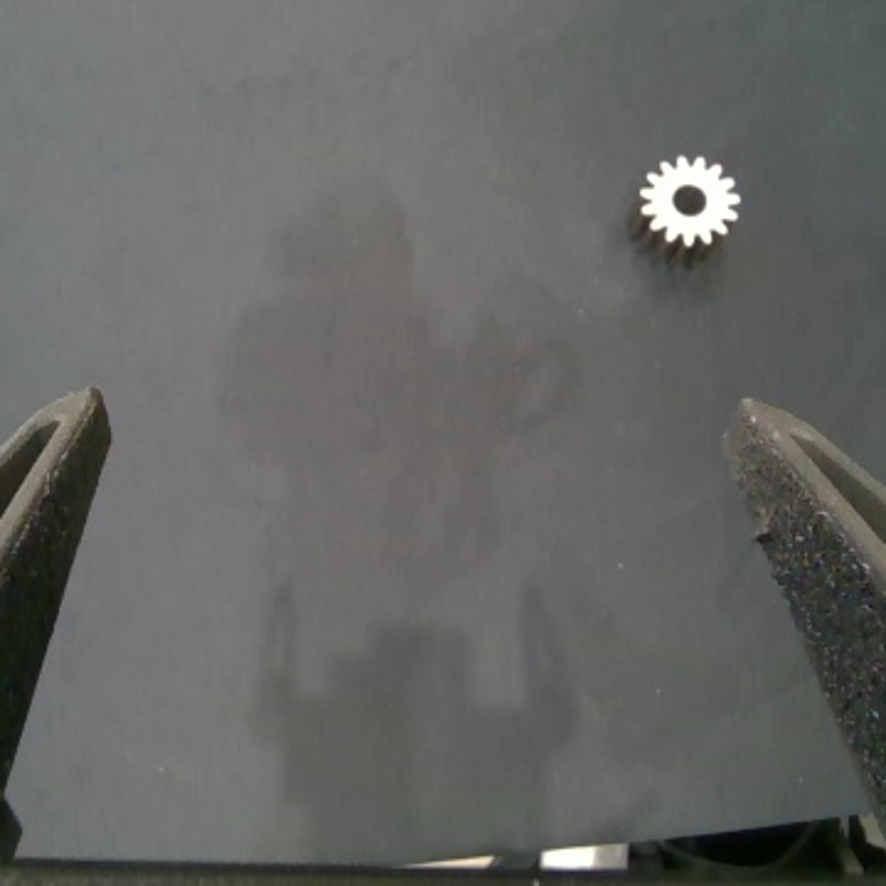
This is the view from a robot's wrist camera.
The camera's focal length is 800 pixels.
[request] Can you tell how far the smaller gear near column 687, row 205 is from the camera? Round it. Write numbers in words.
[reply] Thirty-six centimetres.
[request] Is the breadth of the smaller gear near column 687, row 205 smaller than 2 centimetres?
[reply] No.
